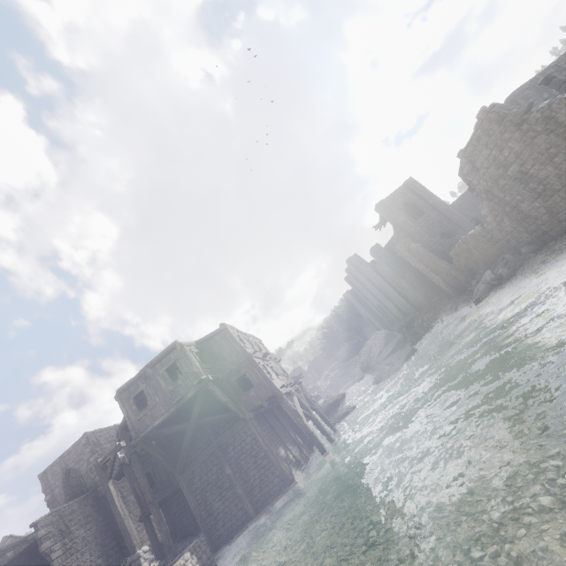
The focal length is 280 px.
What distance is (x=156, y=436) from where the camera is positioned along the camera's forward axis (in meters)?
15.5

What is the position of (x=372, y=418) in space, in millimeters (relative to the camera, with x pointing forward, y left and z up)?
(17453, -5536, -8372)

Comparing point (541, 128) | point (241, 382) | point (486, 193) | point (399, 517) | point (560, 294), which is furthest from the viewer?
point (241, 382)

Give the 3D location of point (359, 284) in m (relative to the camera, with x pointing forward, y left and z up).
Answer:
(48.09, -13.00, -0.23)

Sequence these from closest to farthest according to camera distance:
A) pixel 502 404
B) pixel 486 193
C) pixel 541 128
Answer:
pixel 502 404 < pixel 541 128 < pixel 486 193

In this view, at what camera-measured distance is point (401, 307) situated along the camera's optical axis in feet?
132

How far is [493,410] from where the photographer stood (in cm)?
795

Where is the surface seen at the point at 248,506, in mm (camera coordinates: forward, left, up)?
(14820, 1829, -11694)

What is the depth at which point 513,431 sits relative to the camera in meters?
6.46

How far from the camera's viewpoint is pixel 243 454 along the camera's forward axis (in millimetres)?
15773

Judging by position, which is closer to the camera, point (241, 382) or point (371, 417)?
point (371, 417)

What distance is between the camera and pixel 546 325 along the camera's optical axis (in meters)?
10.1

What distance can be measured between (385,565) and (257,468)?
441 inches

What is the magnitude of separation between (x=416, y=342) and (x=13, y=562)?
119ft

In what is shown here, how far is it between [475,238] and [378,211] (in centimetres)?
1749

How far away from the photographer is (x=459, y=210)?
34031mm

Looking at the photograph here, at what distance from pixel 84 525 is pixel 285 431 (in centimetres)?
1733

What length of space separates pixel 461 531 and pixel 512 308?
42.2 ft

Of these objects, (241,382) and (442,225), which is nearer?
(241,382)

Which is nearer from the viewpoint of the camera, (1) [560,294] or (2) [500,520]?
(2) [500,520]

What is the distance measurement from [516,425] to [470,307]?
1661cm

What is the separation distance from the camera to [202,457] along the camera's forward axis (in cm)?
1609

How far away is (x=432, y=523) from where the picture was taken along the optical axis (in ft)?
19.1
